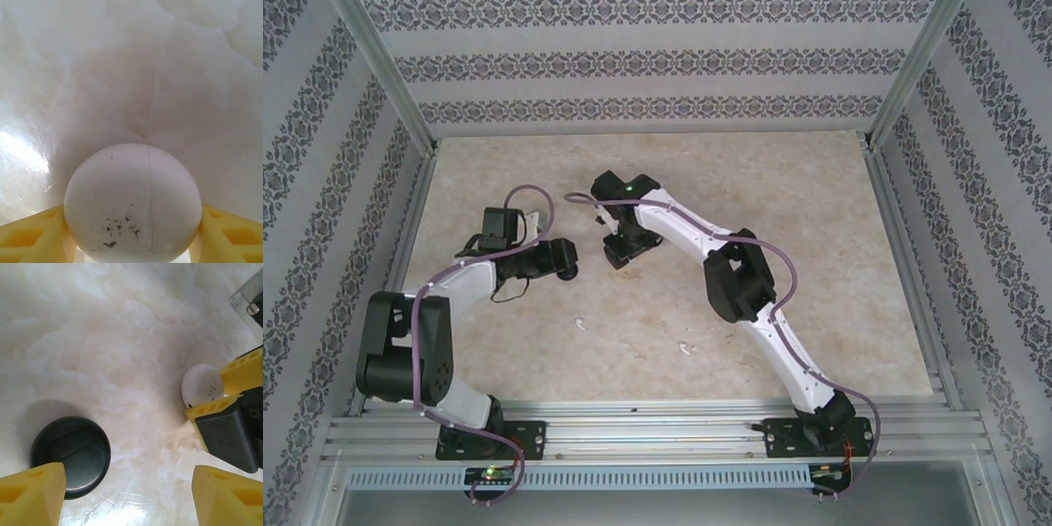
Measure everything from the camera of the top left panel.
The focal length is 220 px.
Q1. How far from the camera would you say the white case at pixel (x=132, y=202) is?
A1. 7 centimetres

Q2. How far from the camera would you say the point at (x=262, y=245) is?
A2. 6 centimetres

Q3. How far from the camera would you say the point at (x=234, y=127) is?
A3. 8 centimetres

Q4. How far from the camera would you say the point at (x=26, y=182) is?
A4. 9 centimetres

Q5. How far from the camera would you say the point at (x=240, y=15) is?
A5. 7 centimetres

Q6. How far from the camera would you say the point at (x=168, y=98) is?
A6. 8 centimetres

